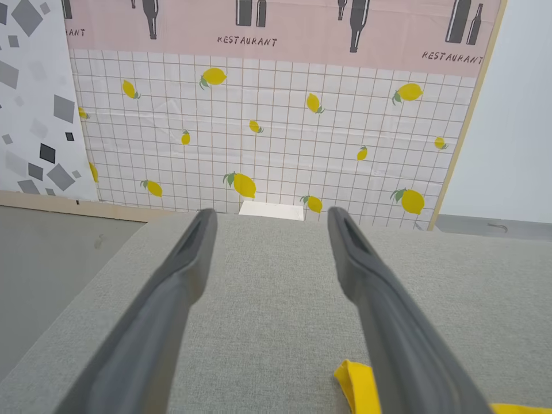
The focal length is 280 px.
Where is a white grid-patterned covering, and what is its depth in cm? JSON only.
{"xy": [296, 158], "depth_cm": 93.0}
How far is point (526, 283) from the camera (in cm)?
34.7
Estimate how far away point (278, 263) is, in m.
0.368
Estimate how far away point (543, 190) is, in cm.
102.6
